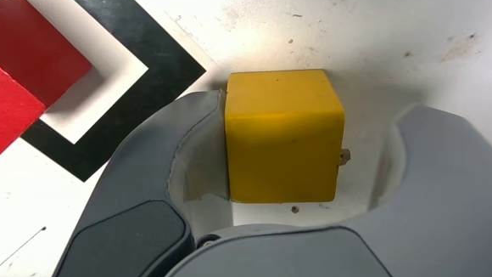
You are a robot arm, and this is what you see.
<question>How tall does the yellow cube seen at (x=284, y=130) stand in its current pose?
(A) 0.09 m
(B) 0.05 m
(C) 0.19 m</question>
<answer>B</answer>
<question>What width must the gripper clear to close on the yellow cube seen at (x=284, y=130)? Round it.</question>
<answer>0.04 m</answer>
